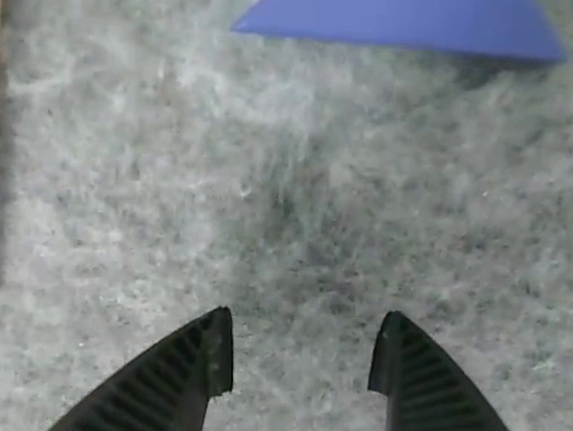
Q: For the point at [514, 390] and the point at [97, 53], whose distance to the camera is larger?
A: point at [514, 390]
Q: Where along the depth axis is the point at [565, 91], counting from the camera? Give it in centimeters. Just the number.
A: 12.1
Q: Which is at a greater distance from the camera, the point at [134, 319] or the dark blue triangle at [405, 5]?
A: point at [134, 319]
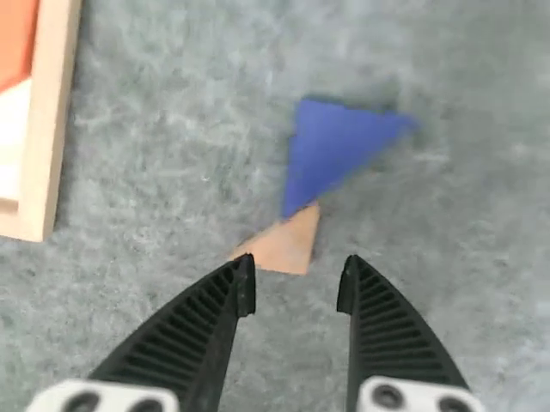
Q: Where along the depth axis is the tan triangle at [284, 246], counting from the camera? Give it in centimeters. Just the number.
A: 16.3
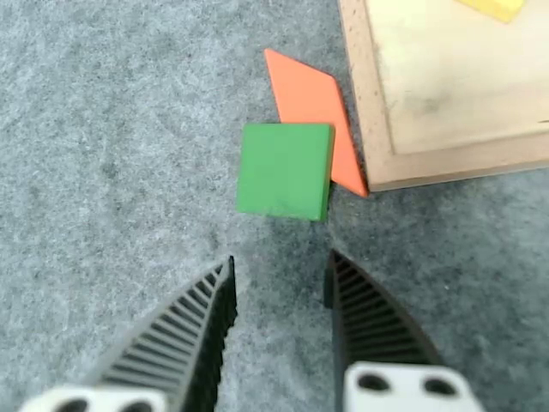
Q: Where along the depth axis is the orange parallelogram at [313, 116], counting from the camera? Give it in centimeters. Just the number.
A: 15.1
